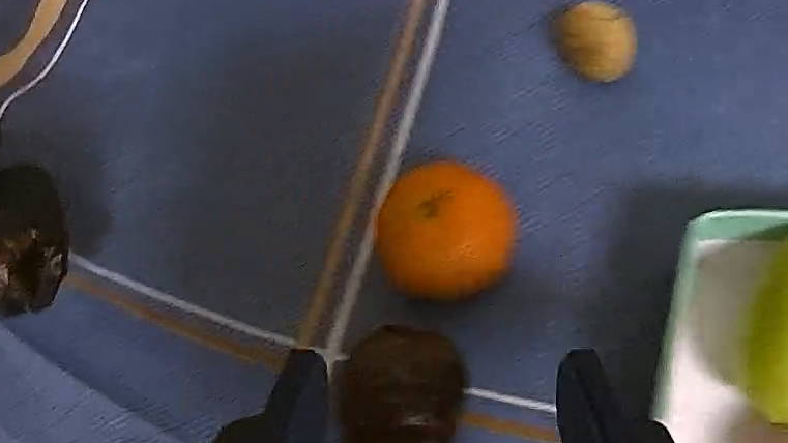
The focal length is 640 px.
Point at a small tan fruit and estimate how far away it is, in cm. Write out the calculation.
Pixel: (591, 31)
Opposite edges: (556, 41), (636, 41)
Apparent span = 636 - 556 = 80 px
True span: about 2.6 cm
Depth = focal length * true span / apparent span = 640 * 2.6 / 80 = 20.8 cm
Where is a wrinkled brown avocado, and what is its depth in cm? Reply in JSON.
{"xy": [401, 381], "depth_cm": 14.7}
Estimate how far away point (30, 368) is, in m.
0.20
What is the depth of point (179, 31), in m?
0.26
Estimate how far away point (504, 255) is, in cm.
16.9
